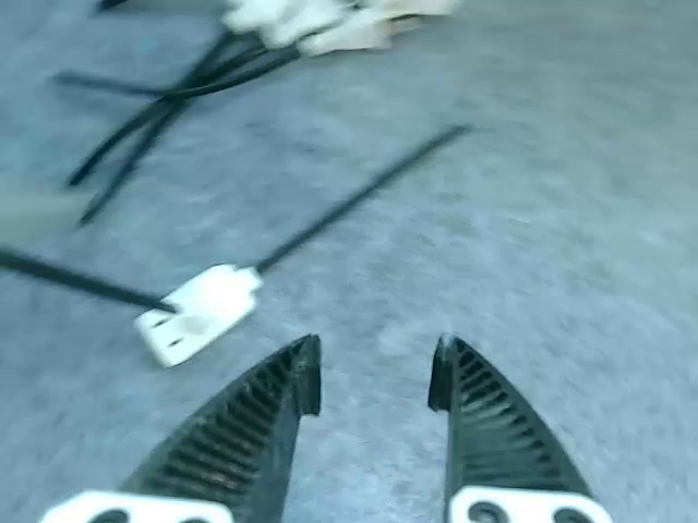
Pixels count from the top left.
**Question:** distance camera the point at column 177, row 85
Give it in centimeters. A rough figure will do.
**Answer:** ~25 cm

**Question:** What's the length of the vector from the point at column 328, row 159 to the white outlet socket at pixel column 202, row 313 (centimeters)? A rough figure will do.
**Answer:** ~10 cm

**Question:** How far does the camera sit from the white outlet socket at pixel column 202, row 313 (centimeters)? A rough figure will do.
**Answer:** ~24 cm

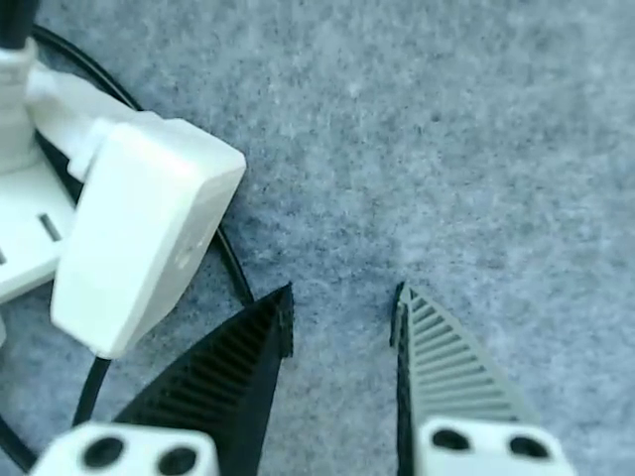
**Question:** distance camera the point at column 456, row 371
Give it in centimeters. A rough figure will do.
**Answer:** ~9 cm

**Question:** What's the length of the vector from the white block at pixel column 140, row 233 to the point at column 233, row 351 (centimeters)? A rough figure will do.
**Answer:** ~3 cm

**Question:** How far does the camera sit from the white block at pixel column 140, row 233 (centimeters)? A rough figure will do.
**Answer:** ~9 cm

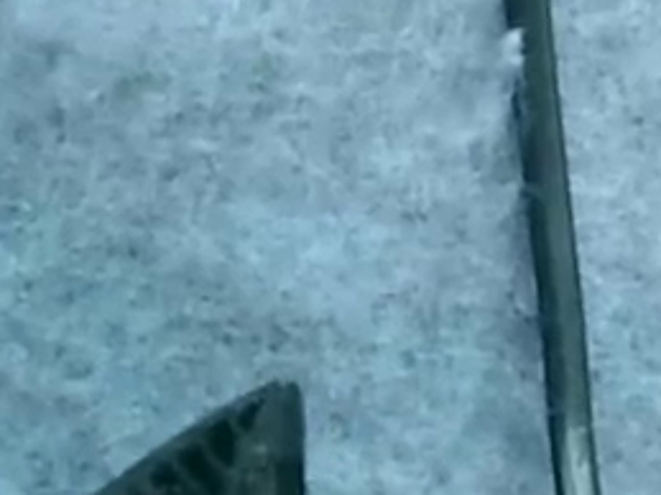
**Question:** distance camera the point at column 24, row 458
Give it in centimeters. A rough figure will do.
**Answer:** ~13 cm

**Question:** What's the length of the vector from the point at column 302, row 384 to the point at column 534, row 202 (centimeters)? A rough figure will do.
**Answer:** ~3 cm

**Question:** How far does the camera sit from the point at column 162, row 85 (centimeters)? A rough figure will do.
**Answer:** ~13 cm

